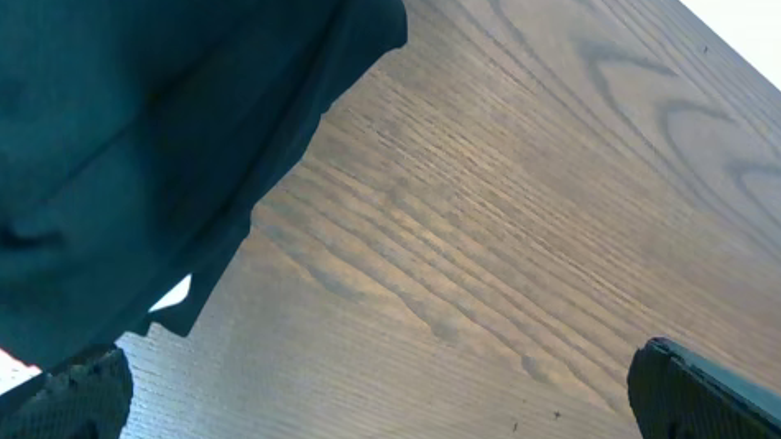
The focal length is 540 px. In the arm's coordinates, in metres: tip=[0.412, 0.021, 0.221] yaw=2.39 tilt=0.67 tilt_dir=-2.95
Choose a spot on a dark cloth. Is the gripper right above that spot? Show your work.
Dark cloth: pixel (117, 32)
Going straight down, the gripper lands at: (208, 262)
Gap right in the image ≈ -0.048 m
Gap up in the image ≈ 0.094 m
Image right, in the arm's axes = (cos(yaw), sin(yaw)) = (cos(2.39), sin(2.39)) = (-0.731, 0.683)
Image up, in the arm's axes = (-sin(yaw), cos(yaw)) = (-0.683, -0.731)
Move = gap right × image right + gap up × image up = -0.048 × (-0.731, 0.683) + 0.094 × (-0.683, -0.731) = (-0.029, -0.101) m
New position = tip + move = (0.412, 0.021) + (-0.029, -0.101) = (0.383, -0.080) m
Length of the move = √((-0.029)² + (-0.101)²) = 0.105 m
Lined up (within 0.02 m)? 0.105 ≥ 0.02, so no
